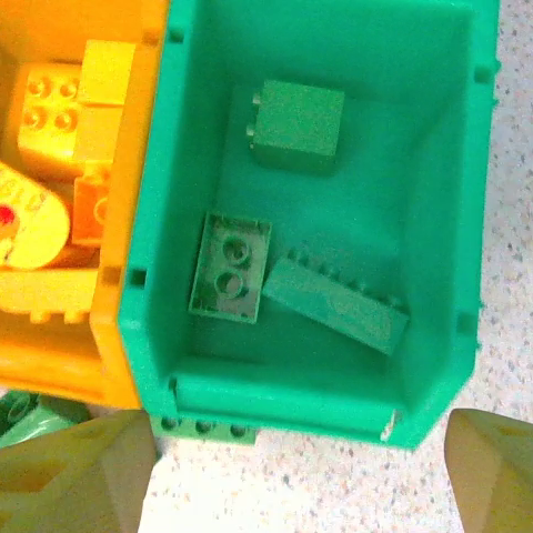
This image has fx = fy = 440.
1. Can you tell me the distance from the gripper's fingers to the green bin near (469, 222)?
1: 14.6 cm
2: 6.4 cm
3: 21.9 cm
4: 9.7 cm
4: 9.7 cm
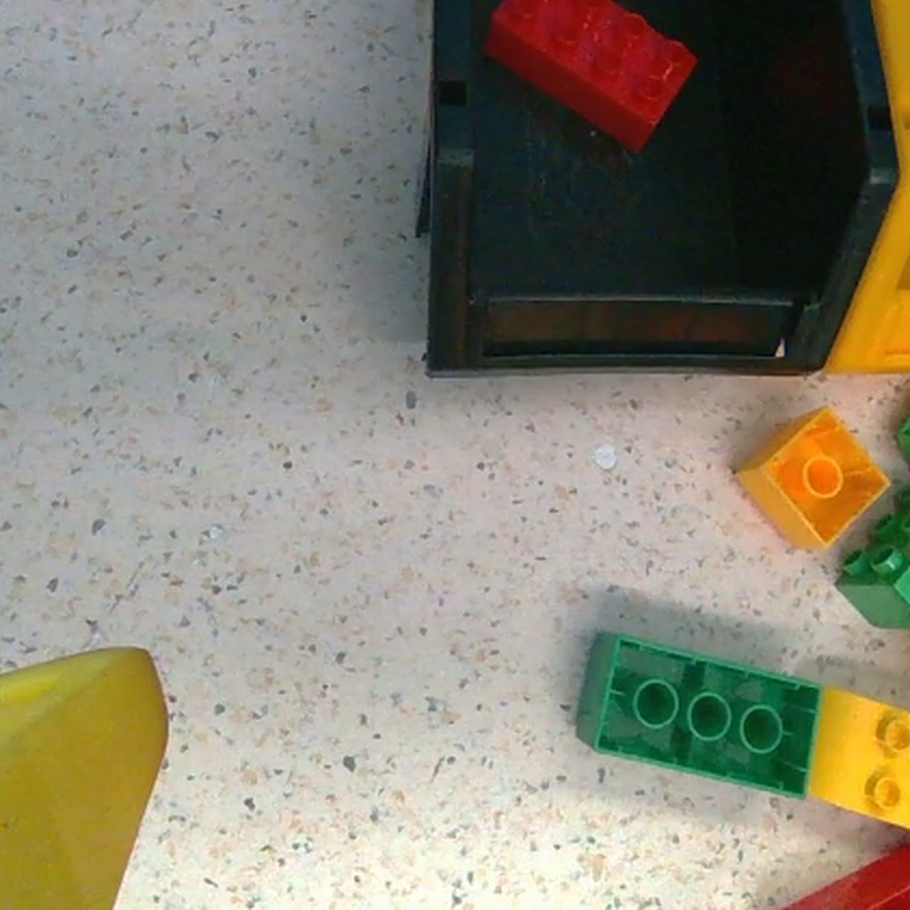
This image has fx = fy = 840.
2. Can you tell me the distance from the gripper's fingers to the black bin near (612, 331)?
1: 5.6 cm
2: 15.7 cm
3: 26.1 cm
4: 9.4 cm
2: 15.7 cm
